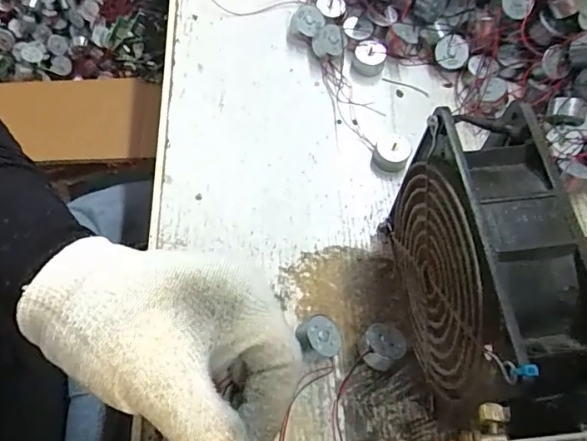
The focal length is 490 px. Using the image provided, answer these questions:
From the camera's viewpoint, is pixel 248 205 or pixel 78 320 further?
pixel 248 205

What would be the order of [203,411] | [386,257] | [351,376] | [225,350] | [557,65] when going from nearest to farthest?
[203,411] → [225,350] → [351,376] → [386,257] → [557,65]

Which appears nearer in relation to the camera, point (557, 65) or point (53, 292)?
point (53, 292)

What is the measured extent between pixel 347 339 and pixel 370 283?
1.52 inches

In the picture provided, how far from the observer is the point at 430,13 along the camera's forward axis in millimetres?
377

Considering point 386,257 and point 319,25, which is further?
point 319,25

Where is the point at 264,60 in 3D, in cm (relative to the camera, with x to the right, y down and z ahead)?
(-2.2, -12.2, 37.0)

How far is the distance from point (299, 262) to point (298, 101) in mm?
124

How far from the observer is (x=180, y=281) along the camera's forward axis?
7.79 inches

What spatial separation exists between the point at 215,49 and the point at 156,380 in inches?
10.67

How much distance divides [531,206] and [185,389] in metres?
0.150

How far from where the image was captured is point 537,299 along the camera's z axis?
18.4 cm

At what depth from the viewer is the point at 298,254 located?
0.307 metres

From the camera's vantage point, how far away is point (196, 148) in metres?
0.335

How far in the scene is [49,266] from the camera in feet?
0.655

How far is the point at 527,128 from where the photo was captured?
21.2 centimetres

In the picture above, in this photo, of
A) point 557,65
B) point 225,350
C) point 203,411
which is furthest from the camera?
point 557,65

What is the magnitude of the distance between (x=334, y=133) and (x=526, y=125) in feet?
0.503

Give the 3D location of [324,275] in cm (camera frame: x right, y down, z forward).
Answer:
(1.9, 3.4, 30.2)

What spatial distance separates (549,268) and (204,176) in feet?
0.713

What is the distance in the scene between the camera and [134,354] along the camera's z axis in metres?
0.181

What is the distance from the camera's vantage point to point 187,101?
1.158ft

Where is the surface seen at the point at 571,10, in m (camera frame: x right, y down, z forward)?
(0.191, -0.144, 0.335)
